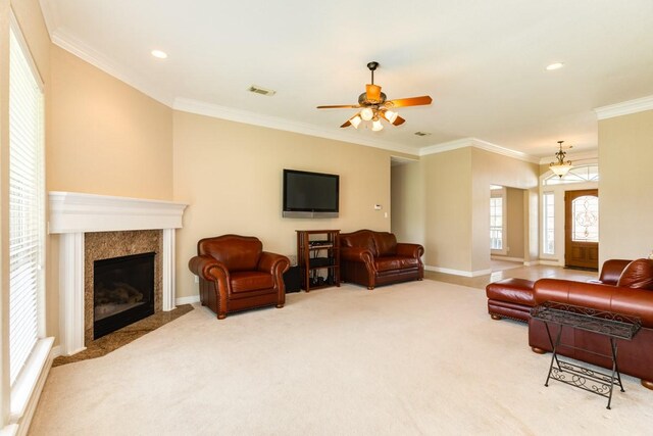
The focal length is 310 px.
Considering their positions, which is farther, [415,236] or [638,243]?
[415,236]

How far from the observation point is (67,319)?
9.01 ft

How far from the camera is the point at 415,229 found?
7.60m

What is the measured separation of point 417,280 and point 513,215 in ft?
16.1

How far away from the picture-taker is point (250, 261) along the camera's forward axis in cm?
448

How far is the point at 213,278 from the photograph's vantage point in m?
3.65

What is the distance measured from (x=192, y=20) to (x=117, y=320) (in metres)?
3.07

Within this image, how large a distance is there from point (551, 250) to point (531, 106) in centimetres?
547

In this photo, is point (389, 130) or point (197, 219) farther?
point (389, 130)

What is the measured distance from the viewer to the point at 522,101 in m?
4.39

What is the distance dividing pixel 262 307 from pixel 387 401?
8.02 feet

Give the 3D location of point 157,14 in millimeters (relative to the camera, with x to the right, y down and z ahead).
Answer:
(-1395, -1678, 2549)

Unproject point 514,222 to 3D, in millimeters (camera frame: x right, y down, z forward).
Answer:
(5440, 118, 8914)

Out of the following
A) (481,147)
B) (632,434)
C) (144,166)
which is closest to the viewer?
(632,434)

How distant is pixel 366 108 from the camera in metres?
3.28

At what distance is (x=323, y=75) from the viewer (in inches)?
141

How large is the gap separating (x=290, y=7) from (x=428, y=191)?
5706mm

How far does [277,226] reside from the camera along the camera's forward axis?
5.25 meters

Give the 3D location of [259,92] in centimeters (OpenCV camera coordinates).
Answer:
(-89, -167, 410)

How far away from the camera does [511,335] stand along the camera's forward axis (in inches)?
125

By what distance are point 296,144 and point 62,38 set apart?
327cm

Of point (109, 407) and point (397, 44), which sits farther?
point (397, 44)

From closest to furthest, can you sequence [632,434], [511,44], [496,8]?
[632,434] → [496,8] → [511,44]
